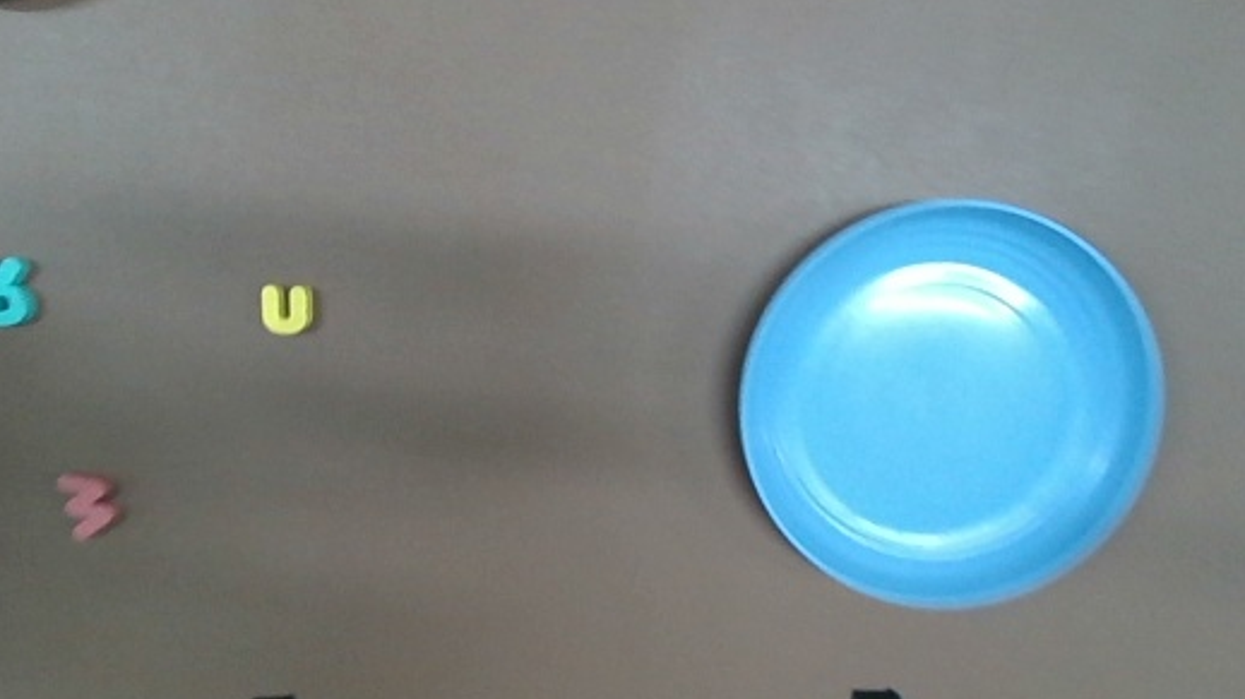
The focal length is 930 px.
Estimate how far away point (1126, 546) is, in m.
0.473
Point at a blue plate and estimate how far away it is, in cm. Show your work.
Location: (952, 375)
Opposite edges: (741, 403), (1162, 403)
Size in pixels = 1162 - 741 = 421 px
Physical size ≈ 19.8 cm
Depth = focal length × physical size / size in pixels = 930 × 19.8 / 421 = 43.7 cm
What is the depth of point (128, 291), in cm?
47.7
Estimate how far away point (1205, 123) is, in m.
0.439
